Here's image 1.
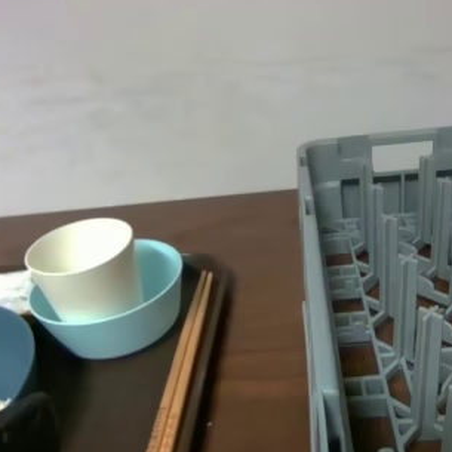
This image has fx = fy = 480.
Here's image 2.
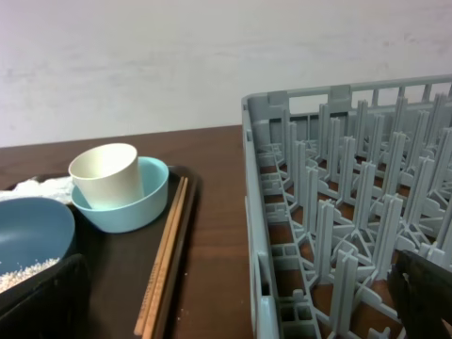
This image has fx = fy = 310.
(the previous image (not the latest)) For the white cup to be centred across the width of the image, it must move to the right.
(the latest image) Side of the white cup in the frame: left.
